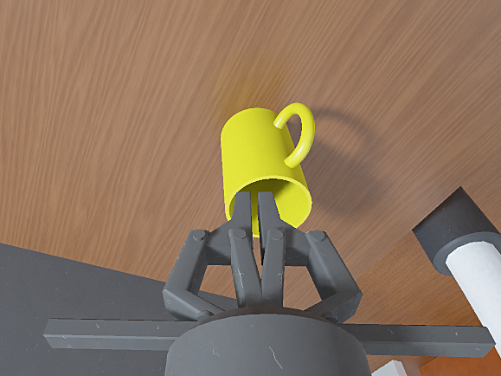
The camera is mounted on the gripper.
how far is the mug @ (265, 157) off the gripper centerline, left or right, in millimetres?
Right by 19 mm
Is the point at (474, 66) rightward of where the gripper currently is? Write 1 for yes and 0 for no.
1
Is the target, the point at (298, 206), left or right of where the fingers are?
Right
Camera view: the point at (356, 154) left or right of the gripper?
Right
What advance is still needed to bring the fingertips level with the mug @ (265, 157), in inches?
4.7 in
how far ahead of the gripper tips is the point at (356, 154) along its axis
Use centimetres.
20.5 cm
